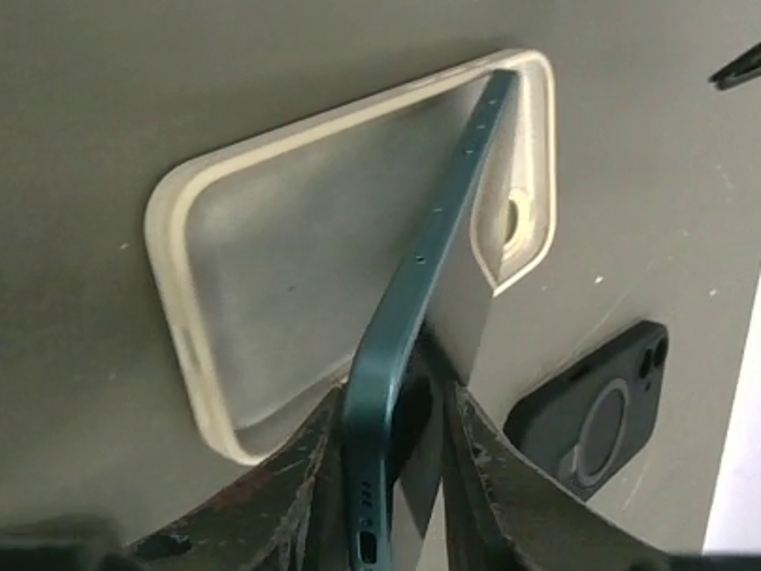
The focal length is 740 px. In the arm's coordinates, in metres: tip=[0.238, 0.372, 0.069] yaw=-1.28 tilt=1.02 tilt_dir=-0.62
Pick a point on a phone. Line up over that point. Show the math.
Phone: at (422, 336)
Going straight down, the gripper lands at: (230, 339)
Offset right in the picture ≈ -0.006 m (as if seen from straight overhead; perspective puts the point's pixel right of the landing spot)
Offset up in the picture ≈ 0.018 m
Picture right, in the arm's axes = (cos(yaw), sin(yaw)) = (cos(-1.28), sin(-1.28)) = (0.287, -0.958)
Picture up, in the arm's axes = (-sin(yaw), cos(yaw)) = (0.958, 0.287)
Move = offset right * picture right + offset up * picture up = -0.006 * (0.287, -0.958) + 0.018 * (0.958, 0.287) = (0.016, 0.011) m
New position = tip + move = (0.238, 0.372) + (0.016, 0.011) = (0.254, 0.383) m
Distance to move = sqrt(0.016^2 + 0.011^2) = 0.019 m
Lined up before moving (within 0.02 m)? 0.019 < 0.02, so yes
